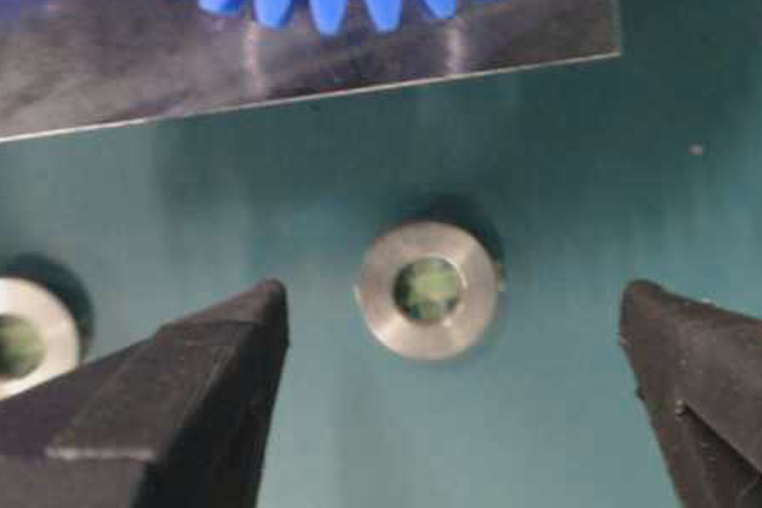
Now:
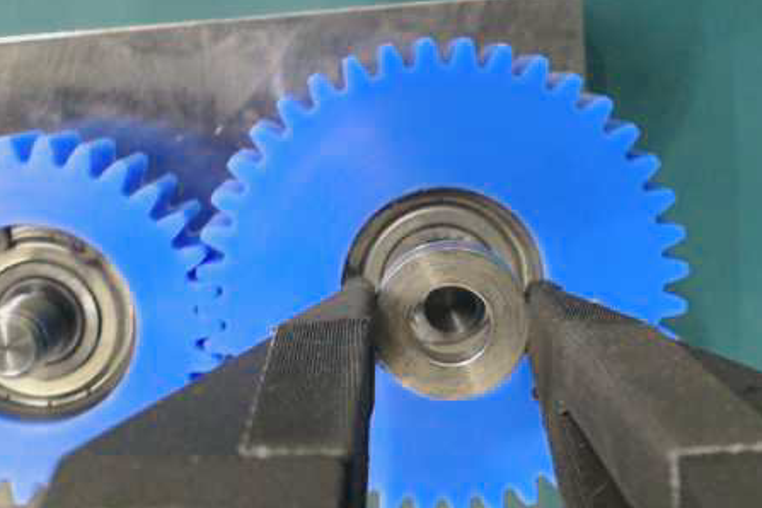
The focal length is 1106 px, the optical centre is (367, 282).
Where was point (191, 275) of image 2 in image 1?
out of view
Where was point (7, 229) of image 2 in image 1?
out of view
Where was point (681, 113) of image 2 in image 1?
out of view
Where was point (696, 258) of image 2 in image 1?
out of view
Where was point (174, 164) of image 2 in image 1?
out of view
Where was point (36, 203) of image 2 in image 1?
out of view
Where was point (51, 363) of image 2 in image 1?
out of view
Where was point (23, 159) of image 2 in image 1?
out of view
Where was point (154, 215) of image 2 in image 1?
out of view
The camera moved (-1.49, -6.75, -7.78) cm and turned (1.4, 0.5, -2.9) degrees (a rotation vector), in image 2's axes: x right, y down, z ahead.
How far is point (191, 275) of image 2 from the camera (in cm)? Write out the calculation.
Same point in image 1: out of view, so can't triangulate
Depth by eye ≈ 18.4 cm
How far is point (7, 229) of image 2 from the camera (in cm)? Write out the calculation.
Same point in image 1: out of view, so can't triangulate
Depth by eye ≈ 18.3 cm
